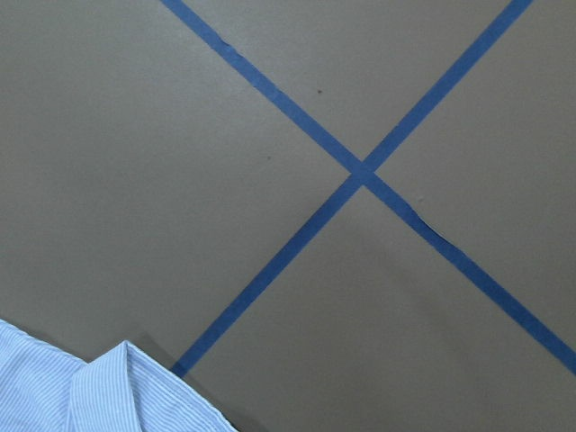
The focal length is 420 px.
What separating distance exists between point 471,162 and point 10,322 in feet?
1.061

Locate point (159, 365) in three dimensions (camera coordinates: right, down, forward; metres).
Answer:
(-0.080, 0.093, 0.257)

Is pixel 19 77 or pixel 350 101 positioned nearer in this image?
pixel 350 101

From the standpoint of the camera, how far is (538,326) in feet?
0.794

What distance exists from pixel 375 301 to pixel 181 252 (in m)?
0.129

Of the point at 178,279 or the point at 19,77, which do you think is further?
the point at 19,77

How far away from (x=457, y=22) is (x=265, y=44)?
12.4cm

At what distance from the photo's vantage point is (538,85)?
254 millimetres

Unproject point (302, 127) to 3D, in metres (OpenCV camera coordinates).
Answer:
(0.009, -0.057, 0.273)

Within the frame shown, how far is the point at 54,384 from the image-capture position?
273 millimetres

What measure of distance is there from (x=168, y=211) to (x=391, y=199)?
14.6 centimetres

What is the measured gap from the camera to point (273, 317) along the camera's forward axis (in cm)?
26.4

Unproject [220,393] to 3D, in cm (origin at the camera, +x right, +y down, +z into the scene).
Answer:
(-4.3, 11.3, 26.2)

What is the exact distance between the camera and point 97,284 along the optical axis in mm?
281

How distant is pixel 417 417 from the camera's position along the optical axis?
0.247 metres

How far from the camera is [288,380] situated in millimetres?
259

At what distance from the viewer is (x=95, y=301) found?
27.9 cm

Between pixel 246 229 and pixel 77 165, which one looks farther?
pixel 77 165

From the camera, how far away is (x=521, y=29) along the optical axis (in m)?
0.258

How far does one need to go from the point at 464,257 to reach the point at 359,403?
0.357 ft

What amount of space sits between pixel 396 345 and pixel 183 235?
152mm
